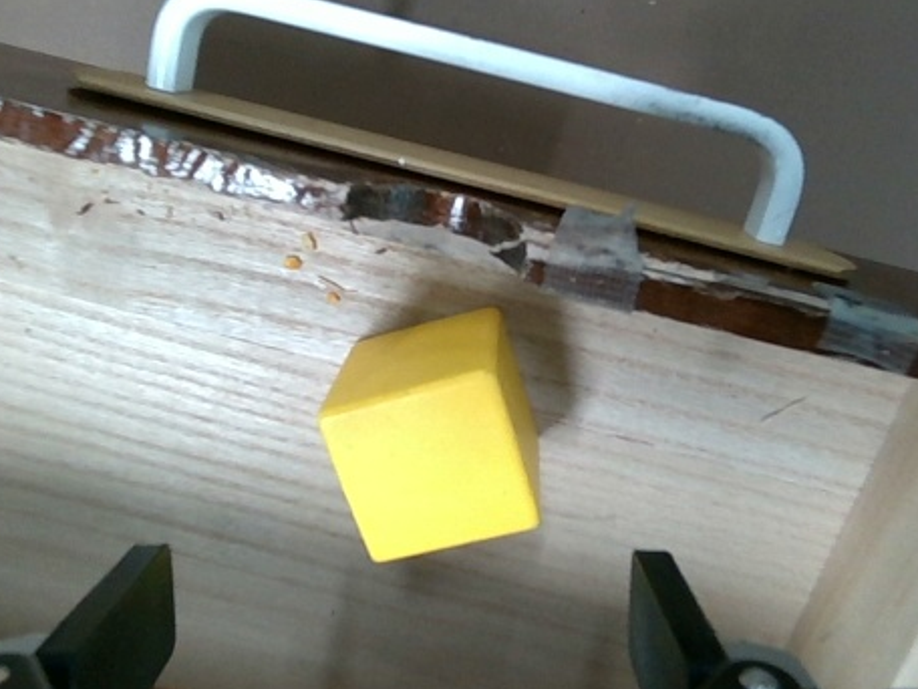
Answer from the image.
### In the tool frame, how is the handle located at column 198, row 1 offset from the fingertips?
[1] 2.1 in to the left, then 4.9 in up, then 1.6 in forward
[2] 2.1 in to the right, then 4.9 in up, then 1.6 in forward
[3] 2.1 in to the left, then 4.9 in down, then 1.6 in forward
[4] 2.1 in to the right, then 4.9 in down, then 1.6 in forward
[1] 2.1 in to the left, then 4.9 in up, then 1.6 in forward

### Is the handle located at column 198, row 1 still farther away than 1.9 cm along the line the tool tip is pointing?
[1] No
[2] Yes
[2] Yes

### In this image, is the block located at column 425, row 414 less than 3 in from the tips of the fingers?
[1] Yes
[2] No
[1] Yes

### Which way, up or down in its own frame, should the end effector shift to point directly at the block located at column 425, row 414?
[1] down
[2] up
[2] up

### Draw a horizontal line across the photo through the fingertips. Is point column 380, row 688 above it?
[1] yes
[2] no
[2] no

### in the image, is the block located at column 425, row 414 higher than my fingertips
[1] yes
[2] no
[1] yes

